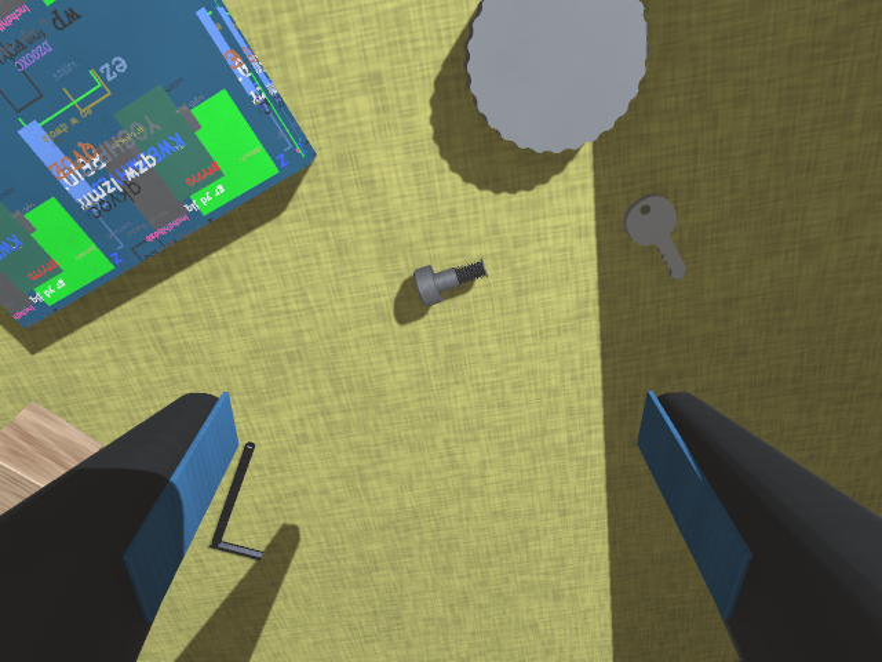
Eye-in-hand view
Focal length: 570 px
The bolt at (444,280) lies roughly 5.1 in from the fingertips.
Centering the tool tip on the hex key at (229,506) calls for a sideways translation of 4.0 in to the left.
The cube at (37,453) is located 8.7 in from the end effector's fingertips.
